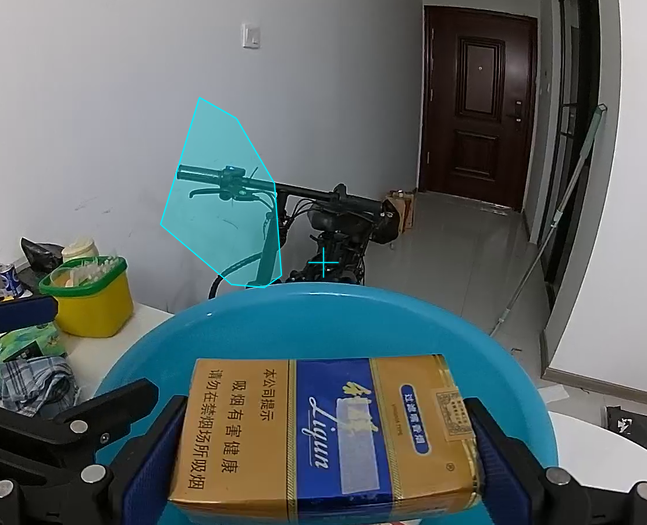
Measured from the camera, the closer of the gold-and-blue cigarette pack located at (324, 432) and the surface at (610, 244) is the gold-and-blue cigarette pack located at (324, 432).
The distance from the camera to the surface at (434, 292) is 2.04 m.
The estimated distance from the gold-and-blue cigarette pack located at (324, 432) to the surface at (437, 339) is 0.25 m.
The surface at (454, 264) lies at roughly 2.38 m from the camera.
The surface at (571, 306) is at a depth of 1.19 m.
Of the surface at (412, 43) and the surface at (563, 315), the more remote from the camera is the surface at (412, 43).
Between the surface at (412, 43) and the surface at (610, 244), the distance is 2.78 m.
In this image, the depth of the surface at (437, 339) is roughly 0.32 m.
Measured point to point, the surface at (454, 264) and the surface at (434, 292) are 0.46 m apart.
